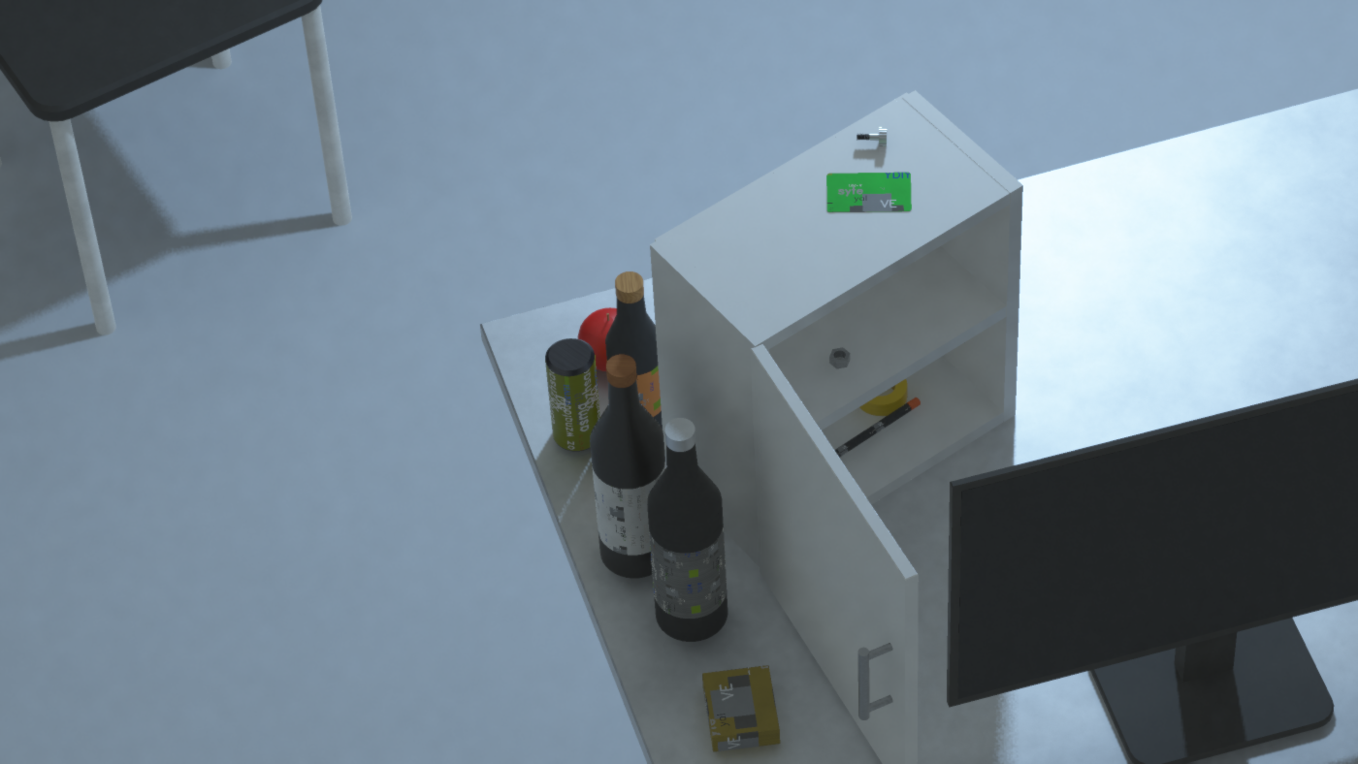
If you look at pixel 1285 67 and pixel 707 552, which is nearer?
pixel 707 552

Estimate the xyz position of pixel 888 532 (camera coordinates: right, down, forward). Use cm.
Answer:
(19.8, 14.3, 388.6)

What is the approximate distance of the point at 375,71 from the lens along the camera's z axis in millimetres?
6102

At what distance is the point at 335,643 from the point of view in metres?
5.41

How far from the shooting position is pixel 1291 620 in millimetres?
4239

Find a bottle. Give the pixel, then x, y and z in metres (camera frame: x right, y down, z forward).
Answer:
(625, 472), at (-0.055, 0.093, 4.188)

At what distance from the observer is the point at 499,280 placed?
5820mm

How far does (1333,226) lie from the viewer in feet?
15.11

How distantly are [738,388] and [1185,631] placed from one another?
1.676ft

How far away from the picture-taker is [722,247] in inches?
162.64

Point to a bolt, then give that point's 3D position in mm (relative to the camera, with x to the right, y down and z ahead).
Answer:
(875, 137), at (202, -251, 4205)

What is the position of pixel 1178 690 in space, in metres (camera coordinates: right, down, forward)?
(0.510, 0.316, 4.188)

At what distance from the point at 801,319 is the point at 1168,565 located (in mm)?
435

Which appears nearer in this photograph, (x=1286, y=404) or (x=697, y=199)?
(x=1286, y=404)

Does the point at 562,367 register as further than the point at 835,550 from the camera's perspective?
Yes

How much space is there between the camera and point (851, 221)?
4147mm

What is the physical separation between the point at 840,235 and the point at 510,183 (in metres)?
1.86

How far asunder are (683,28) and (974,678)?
7.365 feet

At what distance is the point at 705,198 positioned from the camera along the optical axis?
232.55 inches
